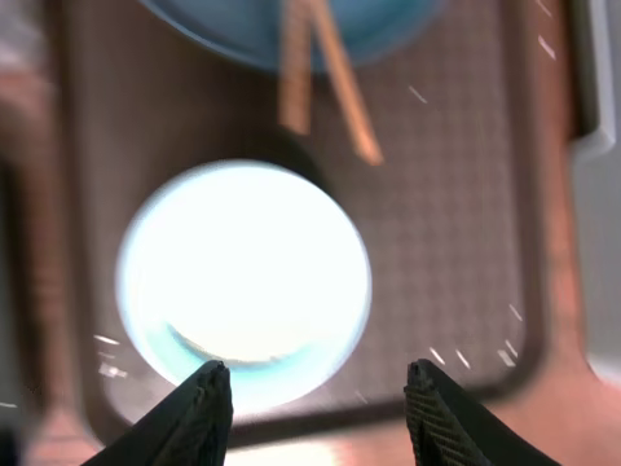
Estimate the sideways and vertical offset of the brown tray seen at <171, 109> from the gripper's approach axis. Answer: 8.4 cm to the left / 2.9 cm up.
